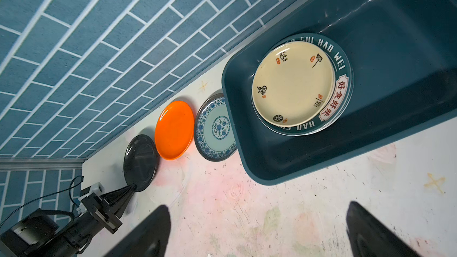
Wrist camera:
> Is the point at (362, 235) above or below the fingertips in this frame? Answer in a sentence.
The point at (362, 235) appears below the fingertips in the frame.
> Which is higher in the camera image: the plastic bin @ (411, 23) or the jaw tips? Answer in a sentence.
In the camera image, the plastic bin @ (411, 23) appears higher than the jaw tips.
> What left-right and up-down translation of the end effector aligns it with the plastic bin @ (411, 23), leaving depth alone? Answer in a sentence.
Before approaching the plastic bin, the arm must first move 260 millimetres to the right and 71 millimetres up.
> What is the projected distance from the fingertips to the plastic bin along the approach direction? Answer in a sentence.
Looking down the gripper's axis, the fingertips are behind the plastic bin by 261 millimetres.
